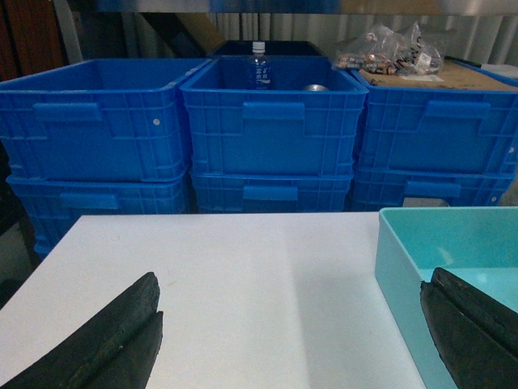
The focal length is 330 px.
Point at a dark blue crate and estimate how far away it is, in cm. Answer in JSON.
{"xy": [419, 130], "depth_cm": 60.5}
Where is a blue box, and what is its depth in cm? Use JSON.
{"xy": [288, 130], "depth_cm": 57.2}
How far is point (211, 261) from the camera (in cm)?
48.9
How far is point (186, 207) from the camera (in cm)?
64.9
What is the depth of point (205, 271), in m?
0.472
